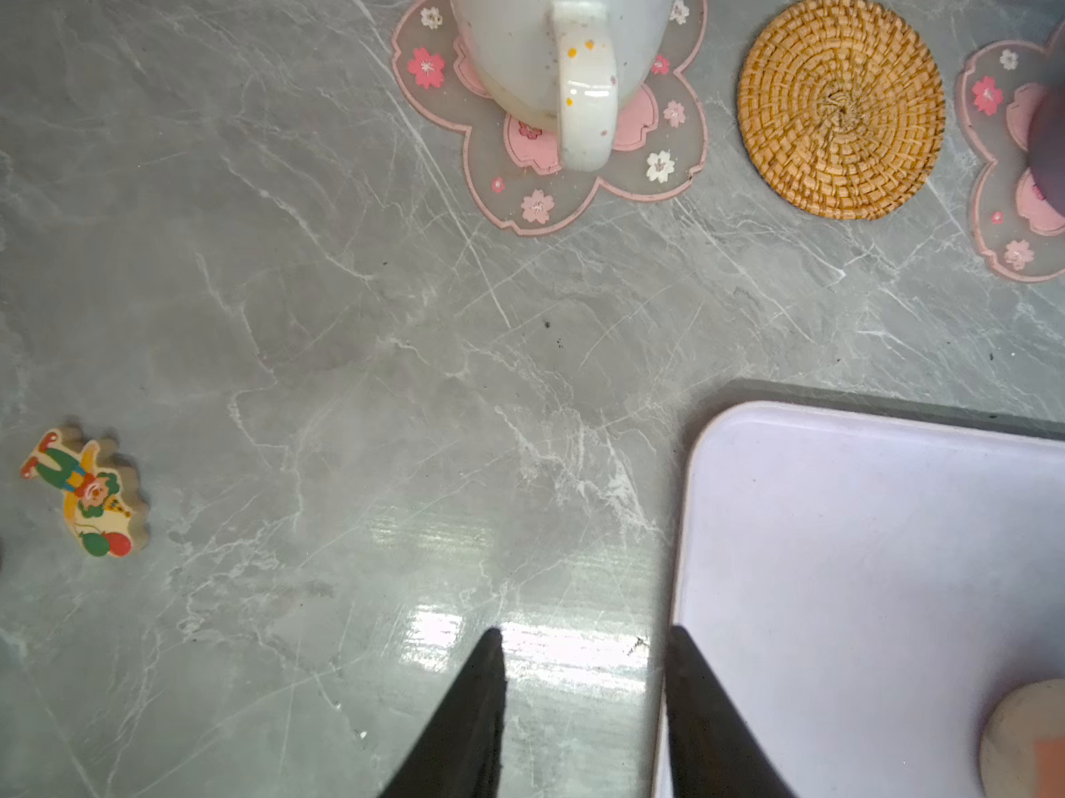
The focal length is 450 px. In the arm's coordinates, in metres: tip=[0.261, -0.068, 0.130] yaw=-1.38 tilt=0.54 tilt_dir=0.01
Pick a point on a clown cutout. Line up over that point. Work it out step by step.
Clown cutout: at (100, 500)
Spot straight below the gripper: (561, 529)
Error right in the image: about -0.192 m
Error up in the image: about 0.018 m
Image right, in the arm's axes = (cos(yaw), sin(yaw)) = (cos(-1.38), sin(-1.38)) = (0.190, -0.982)
Image up, in the arm's axes = (-sin(yaw), cos(yaw)) = (0.982, 0.190)
Move = error right * image right + error up * image up = -0.192 * (0.190, -0.982) + 0.018 * (0.982, 0.190) = (-0.019, 0.192) m
New position = tip + move = (0.261, -0.068) + (-0.019, 0.192) = (0.242, 0.124) m
Distance to move = sqrt((-0.019)^2 + 0.192^2) = 0.193 m
Lined up before moving (within 0.02 m)? 0.193 >= 0.02, so no
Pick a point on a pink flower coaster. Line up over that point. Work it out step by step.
Pink flower coaster: at (531, 196)
Spot straight below the gripper: (561, 529)
Error right in the image: about -0.014 m
Error up in the image: about 0.147 m
Image right, in the arm's axes = (cos(yaw), sin(yaw)) = (cos(-1.38), sin(-1.38)) = (0.190, -0.982)
Image up, in the arm's axes = (-sin(yaw), cos(yaw)) = (0.982, 0.190)
Move = error right * image right + error up * image up = -0.014 * (0.190, -0.982) + 0.147 * (0.982, 0.190) = (0.142, 0.042) m
New position = tip + move = (0.261, -0.068) + (0.142, 0.042) = (0.403, -0.026) m
Distance to move = sqrt(0.142^2 + 0.042^2) = 0.148 m
Lined up before moving (within 0.02 m)? 0.148 >= 0.02, so no
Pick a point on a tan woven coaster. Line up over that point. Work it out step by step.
Tan woven coaster: at (841, 115)
Spot straight below the gripper: (561, 529)
Error right in the image: about 0.141 m
Error up in the image: about 0.190 m
Image right, in the arm's axes = (cos(yaw), sin(yaw)) = (cos(-1.38), sin(-1.38)) = (0.190, -0.982)
Image up, in the arm's axes = (-sin(yaw), cos(yaw)) = (0.982, 0.190)
Move = error right * image right + error up * image up = 0.141 * (0.190, -0.982) + 0.190 * (0.982, 0.190) = (0.213, -0.102) m
New position = tip + move = (0.261, -0.068) + (0.213, -0.102) = (0.474, -0.170) m
Distance to move = sqrt(0.213^2 + (-0.102)^2) = 0.236 m
Lined up before moving (within 0.02 m)? 0.236 >= 0.02, so no
